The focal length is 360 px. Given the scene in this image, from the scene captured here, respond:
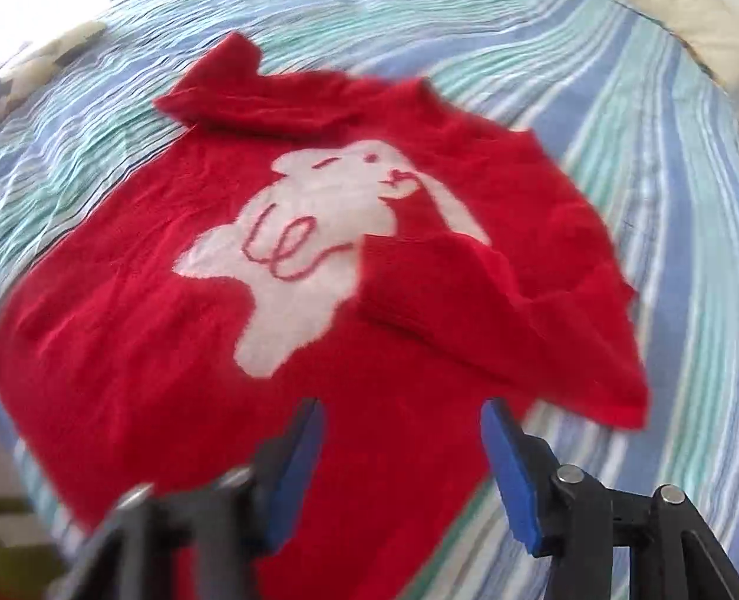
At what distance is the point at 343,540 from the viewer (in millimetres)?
158

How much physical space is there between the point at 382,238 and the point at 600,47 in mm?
1042

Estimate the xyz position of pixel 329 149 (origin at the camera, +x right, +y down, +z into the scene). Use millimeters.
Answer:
(-36, -128, 291)

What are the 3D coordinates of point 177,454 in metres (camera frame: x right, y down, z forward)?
(-0.108, 0.083, 0.167)

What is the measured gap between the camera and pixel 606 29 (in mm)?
727

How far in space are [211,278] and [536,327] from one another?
0.219 meters

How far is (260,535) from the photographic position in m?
0.062

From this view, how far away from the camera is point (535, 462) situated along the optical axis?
0.251 feet

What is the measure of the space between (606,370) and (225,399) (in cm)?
25.3

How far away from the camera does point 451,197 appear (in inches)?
10.93

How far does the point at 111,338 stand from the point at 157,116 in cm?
25.0

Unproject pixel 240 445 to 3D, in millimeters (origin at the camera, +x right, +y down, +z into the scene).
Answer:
(-70, 76, 174)

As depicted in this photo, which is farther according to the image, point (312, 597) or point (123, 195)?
point (123, 195)

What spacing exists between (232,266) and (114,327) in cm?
9.3

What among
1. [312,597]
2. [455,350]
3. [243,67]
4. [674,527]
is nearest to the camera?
[674,527]

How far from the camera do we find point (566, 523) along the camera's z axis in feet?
0.185

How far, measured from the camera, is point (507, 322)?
0.744 feet

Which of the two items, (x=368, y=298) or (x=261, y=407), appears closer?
(x=261, y=407)

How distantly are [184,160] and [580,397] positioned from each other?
1.177ft

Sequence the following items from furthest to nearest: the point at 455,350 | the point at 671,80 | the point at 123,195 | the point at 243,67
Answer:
the point at 671,80
the point at 243,67
the point at 123,195
the point at 455,350

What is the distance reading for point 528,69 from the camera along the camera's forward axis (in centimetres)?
46.9

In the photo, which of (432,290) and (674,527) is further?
(432,290)

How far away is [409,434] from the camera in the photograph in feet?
0.618
